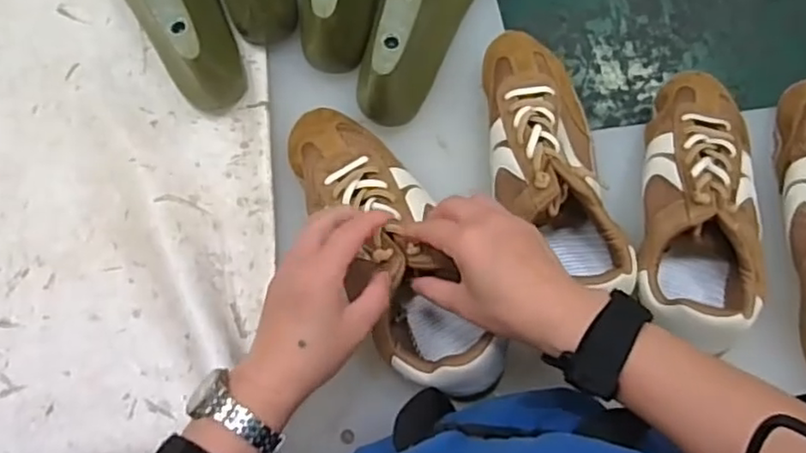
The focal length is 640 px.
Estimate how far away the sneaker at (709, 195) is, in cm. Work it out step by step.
Edges: (702, 73), (702, 350)
Real span across the line of sight ≈ 22.3 cm
Span in pixels = 350 − 73 = 277 px
Distance from the camera = focal length × real span ÷ span in pixels = 640 × 22.3 ÷ 277 = 51.5 cm
